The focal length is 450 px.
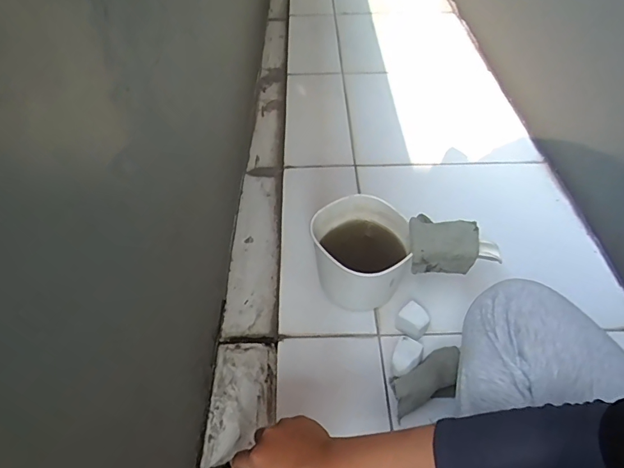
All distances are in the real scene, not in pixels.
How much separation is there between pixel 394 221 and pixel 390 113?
42.6cm

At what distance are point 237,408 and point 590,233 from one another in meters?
0.669

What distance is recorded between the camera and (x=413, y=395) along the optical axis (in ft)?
1.846

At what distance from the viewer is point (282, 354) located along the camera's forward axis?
0.635m

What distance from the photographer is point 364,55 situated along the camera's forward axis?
3.919ft

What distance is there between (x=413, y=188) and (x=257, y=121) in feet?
1.332

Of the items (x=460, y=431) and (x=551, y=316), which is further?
(x=551, y=316)

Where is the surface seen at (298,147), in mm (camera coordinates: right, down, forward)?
(-28, -185, 955)

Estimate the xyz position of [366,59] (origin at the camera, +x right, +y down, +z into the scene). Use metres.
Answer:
(0.145, -0.462, 1.182)

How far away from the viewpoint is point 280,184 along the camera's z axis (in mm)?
898

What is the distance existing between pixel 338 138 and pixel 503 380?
0.649 metres

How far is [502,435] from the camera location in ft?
1.215

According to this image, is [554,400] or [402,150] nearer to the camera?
[554,400]

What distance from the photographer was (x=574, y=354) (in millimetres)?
439

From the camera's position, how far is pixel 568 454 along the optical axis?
335 mm

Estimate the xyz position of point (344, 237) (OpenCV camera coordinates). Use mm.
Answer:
(54, 5, 745)

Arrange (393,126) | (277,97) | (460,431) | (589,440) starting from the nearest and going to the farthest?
(589,440), (460,431), (393,126), (277,97)

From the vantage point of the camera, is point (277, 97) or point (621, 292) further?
point (277, 97)

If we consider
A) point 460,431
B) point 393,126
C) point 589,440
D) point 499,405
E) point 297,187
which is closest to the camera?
point 589,440

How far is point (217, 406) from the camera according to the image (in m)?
0.601

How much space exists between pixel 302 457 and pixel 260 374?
200 millimetres

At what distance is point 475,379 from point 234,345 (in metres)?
0.347

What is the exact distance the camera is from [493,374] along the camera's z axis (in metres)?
0.457
